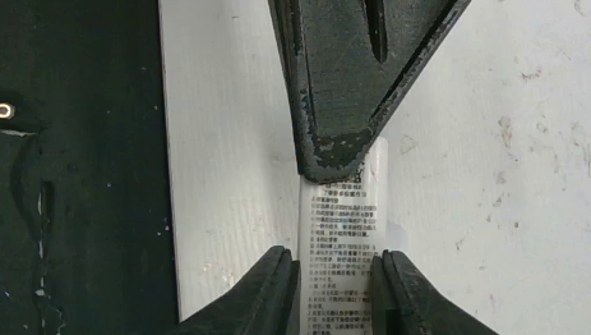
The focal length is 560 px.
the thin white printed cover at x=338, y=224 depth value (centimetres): 14.4
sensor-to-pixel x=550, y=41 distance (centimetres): 40.5
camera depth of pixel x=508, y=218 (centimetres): 36.1
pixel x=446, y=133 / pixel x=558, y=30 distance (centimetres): 14.0
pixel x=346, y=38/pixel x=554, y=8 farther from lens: pixel x=554, y=8
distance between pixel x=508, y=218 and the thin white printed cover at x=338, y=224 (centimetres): 25.5
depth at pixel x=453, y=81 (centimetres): 37.0
